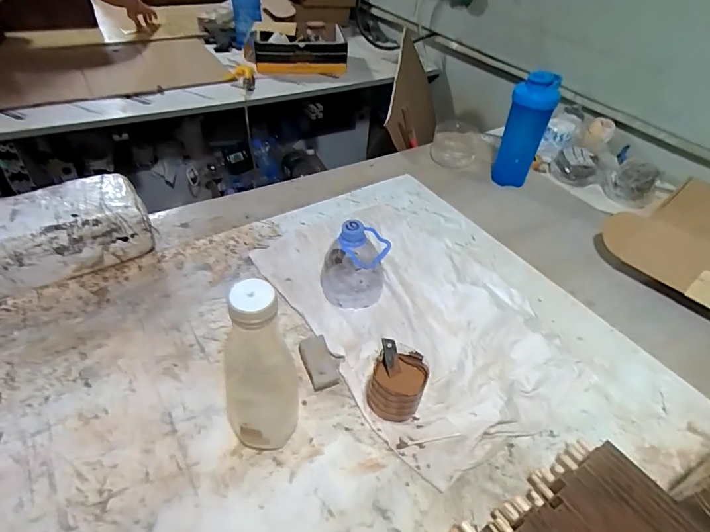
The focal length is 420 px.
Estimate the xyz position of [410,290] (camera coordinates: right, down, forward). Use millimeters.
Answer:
(89, 40, 672)

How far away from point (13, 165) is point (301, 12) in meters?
1.530

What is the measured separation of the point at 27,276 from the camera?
61.0 centimetres

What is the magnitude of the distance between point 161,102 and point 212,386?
3.719 ft

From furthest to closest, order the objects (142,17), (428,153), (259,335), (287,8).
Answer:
(287,8) > (142,17) > (428,153) > (259,335)

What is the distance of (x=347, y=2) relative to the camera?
1.840 metres

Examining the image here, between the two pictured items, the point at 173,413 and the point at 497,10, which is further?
the point at 497,10

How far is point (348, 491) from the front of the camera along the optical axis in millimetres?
449

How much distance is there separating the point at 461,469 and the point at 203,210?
0.647 m

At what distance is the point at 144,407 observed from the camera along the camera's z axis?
501 mm

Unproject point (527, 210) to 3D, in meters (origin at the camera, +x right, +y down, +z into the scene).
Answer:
(0.359, -0.116, 0.867)

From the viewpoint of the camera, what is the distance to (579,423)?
1.719 feet

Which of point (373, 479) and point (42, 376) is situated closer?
point (373, 479)

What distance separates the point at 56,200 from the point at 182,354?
314mm

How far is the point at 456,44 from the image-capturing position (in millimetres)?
1426

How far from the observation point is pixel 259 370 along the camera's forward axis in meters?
0.398

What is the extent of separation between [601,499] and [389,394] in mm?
222

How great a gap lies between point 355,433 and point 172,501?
205 millimetres

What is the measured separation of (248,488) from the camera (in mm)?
445

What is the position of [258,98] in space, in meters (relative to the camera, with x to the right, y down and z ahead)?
(-0.315, -0.548, 1.362)

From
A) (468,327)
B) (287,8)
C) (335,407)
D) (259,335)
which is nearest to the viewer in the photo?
(259,335)

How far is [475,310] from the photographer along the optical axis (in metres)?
0.621

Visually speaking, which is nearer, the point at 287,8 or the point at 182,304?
the point at 182,304
